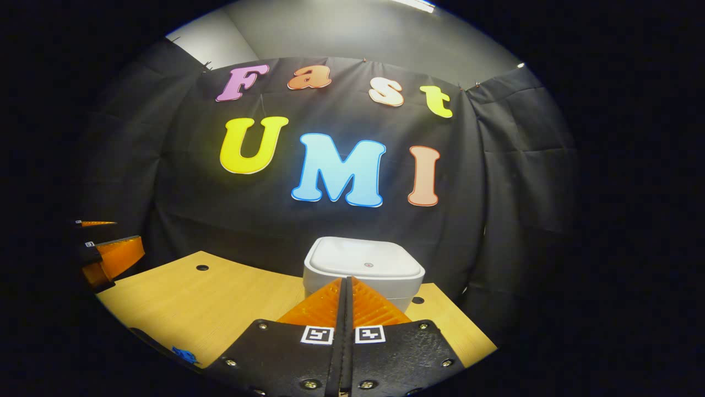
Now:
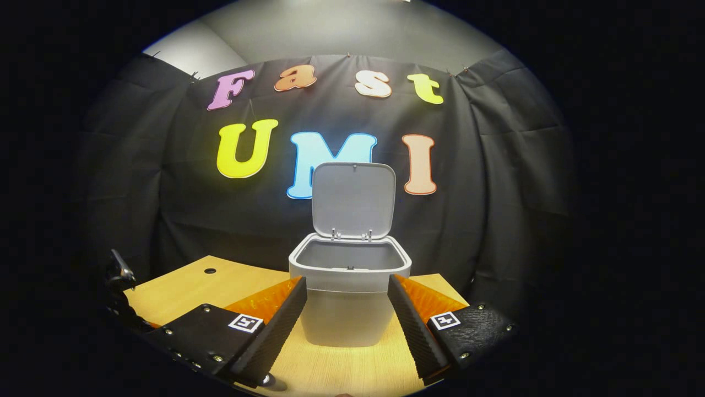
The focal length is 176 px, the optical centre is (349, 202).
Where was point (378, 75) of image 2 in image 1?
[392, 84]
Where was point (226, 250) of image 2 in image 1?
[220, 247]
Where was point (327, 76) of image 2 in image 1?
[341, 79]
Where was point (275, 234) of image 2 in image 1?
[274, 235]
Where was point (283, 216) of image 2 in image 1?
[285, 217]
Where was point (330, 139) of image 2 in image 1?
[340, 143]
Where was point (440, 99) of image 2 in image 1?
[450, 113]
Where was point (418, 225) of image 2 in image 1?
[417, 235]
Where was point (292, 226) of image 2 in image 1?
[294, 228]
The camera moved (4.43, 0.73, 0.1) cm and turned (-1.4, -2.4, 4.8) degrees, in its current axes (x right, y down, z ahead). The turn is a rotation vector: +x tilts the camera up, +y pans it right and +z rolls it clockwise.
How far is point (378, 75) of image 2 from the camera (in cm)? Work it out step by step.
Same point in image 1: (392, 84)
Lens distortion: too large to triangulate
Depth ≈ 69.3 cm
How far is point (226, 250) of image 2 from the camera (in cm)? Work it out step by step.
Same point in image 1: (220, 247)
Lens distortion: too large to triangulate
Depth ≈ 62.6 cm
